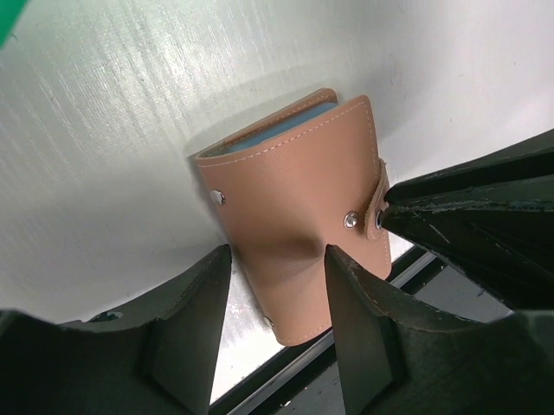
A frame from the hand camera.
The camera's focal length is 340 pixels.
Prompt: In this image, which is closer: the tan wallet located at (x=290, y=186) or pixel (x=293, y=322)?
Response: the tan wallet located at (x=290, y=186)

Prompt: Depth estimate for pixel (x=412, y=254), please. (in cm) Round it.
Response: 23 cm

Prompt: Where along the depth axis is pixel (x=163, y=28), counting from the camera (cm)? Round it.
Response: 11 cm

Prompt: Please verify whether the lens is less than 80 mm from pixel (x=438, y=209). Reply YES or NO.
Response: NO

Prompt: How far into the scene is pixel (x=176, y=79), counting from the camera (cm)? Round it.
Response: 12 cm

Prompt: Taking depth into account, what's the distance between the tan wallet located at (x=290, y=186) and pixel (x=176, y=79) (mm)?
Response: 56 mm

